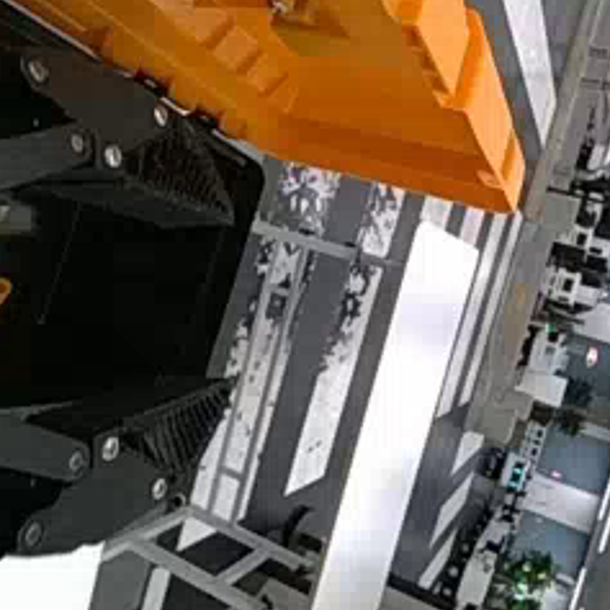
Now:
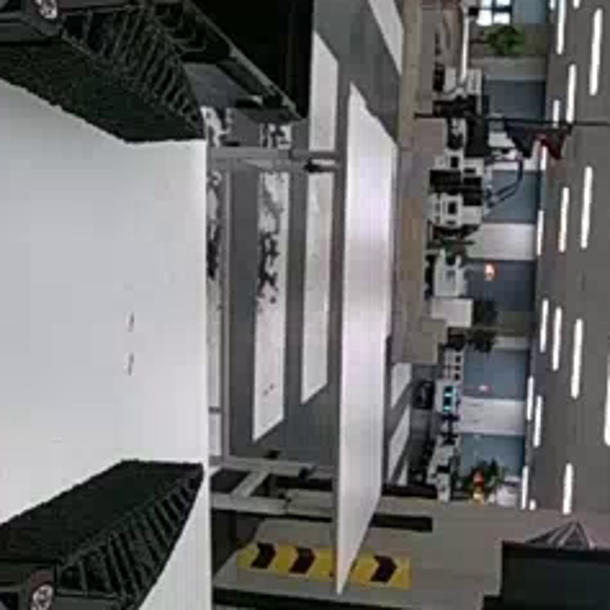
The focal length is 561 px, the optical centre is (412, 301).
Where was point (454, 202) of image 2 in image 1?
[571, 279]
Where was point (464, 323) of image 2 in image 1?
[553, 401]
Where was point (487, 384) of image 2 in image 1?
[562, 471]
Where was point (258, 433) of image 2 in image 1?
[292, 487]
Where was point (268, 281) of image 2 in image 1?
[342, 340]
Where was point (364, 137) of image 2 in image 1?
[434, 259]
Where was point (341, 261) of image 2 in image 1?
[368, 392]
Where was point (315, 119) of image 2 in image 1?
hidden
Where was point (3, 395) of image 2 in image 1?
out of view
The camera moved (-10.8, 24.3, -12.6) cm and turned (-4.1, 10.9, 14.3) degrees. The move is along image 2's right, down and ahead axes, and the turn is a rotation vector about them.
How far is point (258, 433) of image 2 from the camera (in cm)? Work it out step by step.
Same point in image 1: (292, 487)
Lens distortion: small
Corrected for the turn = (292, 487) rotated by (4.1, -10.9, -14.3) degrees = (227, 490)
Parallax in y = 490 − 433 = 57 px
Pixels from centre = 490 − 301 = 189 px
Depth = (focal length × move down − pixels from centre × move ahead) ÷ parallax = (561 × 24.3 − 189 × (-12.6)) ÷ 57 = (13632.3 − (-2381.4)) ÷ 57 = 16013.7 ÷ 57 = 280.9 cm
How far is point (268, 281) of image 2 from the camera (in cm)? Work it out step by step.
Same point in image 1: (342, 340)
Lens distortion: small
Corrected for the turn = (342, 340) rotated by (4.1, -10.9, -14.3) degrees = (239, 331)
Parallax in y = 331 − 281 = 50 px
Pixels from centre = 331 − 301 = 30 px
Depth = (focal length × move down − pixels from centre × move ahead) ÷ parallax = (561 × 24.3 − 30 × (-12.6)) ÷ 50 = (13632.3 − (-378)) ÷ 50 = 14010.3 ÷ 50 = 280.2 cm
